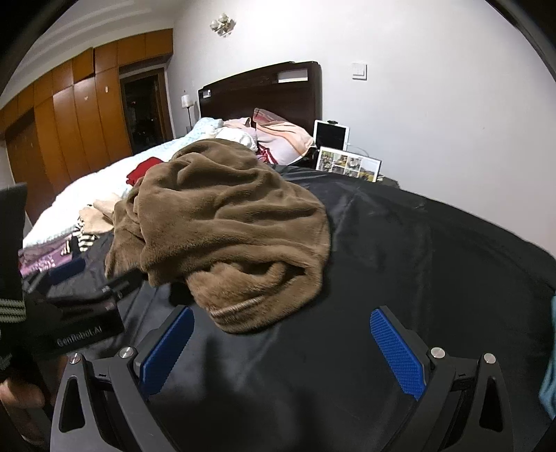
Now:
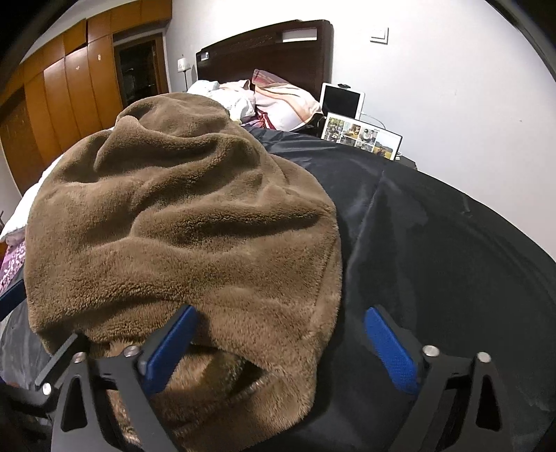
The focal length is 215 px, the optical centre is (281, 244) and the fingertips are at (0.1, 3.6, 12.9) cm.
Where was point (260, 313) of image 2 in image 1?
[293, 246]
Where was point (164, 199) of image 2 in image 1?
[233, 201]
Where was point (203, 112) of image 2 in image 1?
[242, 154]
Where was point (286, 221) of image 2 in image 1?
[298, 212]
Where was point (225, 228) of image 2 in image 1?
[268, 215]
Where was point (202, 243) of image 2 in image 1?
[258, 222]
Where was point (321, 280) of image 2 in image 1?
[319, 237]
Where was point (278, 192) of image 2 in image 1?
[293, 199]
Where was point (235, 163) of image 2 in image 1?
[267, 185]
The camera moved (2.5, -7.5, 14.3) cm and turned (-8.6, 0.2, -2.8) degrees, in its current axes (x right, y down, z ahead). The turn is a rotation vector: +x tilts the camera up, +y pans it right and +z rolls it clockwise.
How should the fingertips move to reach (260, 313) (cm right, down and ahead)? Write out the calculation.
Same point in image 1: (293, 246)
Lens distortion: small
Without the rotation = (293, 246) rotated by (8.6, -0.2, 2.8) degrees = (293, 214)
Parallax in y = 214 − 313 = -99 px
Pixels from centre = 214 − 244 = -30 px
Depth = (focal length × move down − pixels from centre × move ahead) / parallax = (215 × (-7.5) − (-30) × 14.3) / (-99) = (-1612.5 − (-429)) / (-99) = -1183.5 / (-99) = 12.0 cm
Right of the camera = (x − centre x) × depth / focal length = (260 − 281) × 12.0 / 215 = -1.2 cm
Down from the camera = (y − centre y) × depth / focal length = (313 − 244) × 12.0 / 215 = 3.9 cm
Offset = (right, down, depth) − fingertips = (-1.2, 3.9, 12.0) − (0.1, 3.6, 12.9) = (-1.3, 0.3, -0.9) cm
Between the fingers? yes
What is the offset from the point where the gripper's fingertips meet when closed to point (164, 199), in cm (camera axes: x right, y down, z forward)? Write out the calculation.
Same point in image 1: (233, 201)
Lens distortion: too large to triangulate
Depth ≈ 14.6 cm
Right of the camera ≈ -9.0 cm
Down from the camera ≈ -3.6 cm
Offset = (right, down, depth) − fingertips = (-9.0, -3.6, 14.6) − (0.1, 3.6, 12.9) = (-9.1, -7.2, 1.7) cm
Between the fingers? no
